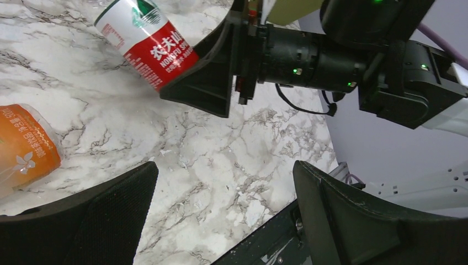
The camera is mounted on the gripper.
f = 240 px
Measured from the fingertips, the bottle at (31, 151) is 6 inches away.
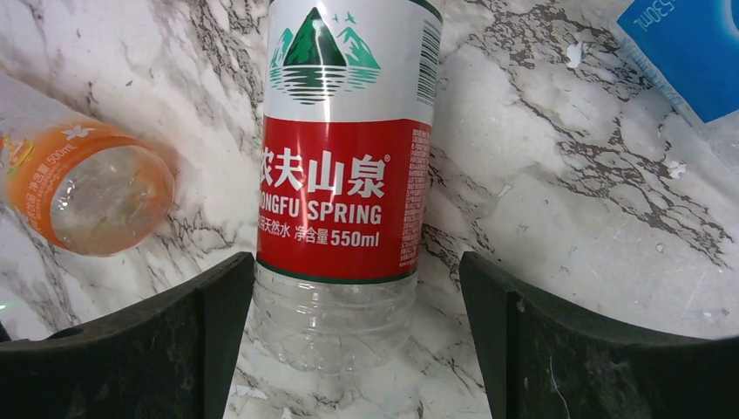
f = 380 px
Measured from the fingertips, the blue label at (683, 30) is 5 inches away.
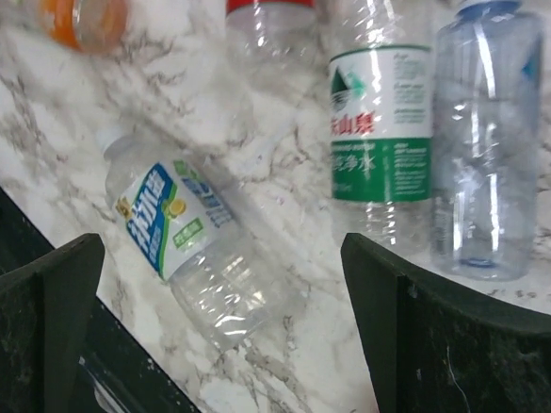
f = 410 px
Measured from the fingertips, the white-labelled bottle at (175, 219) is 6 inches away.
